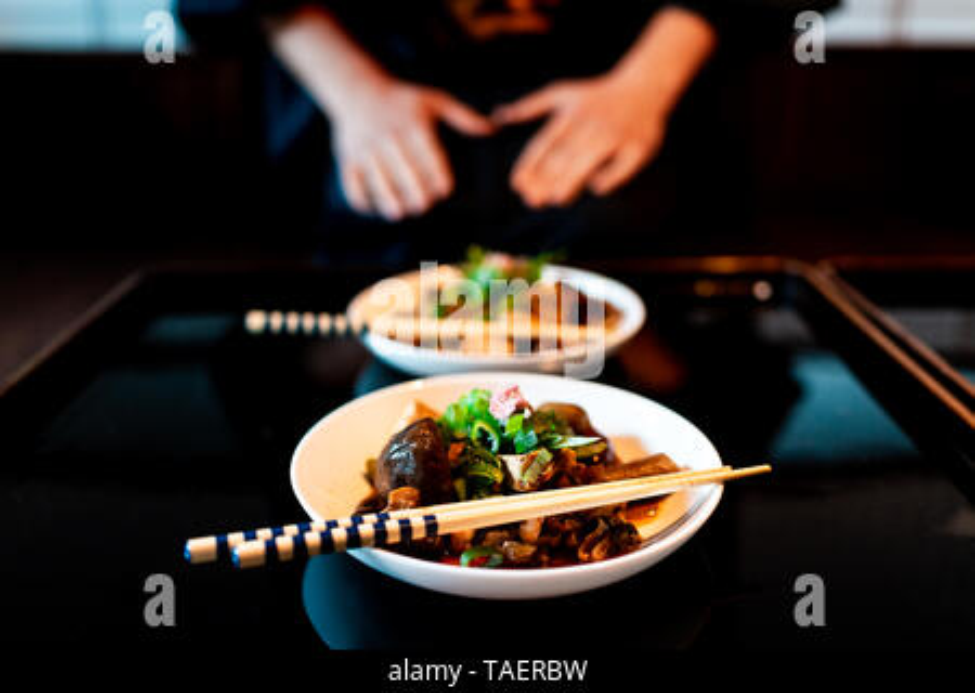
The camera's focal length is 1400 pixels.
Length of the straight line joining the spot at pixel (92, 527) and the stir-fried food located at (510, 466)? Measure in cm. About 18.6cm
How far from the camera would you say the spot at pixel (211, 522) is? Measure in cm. About 62.0cm
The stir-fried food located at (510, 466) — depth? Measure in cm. About 59.6cm
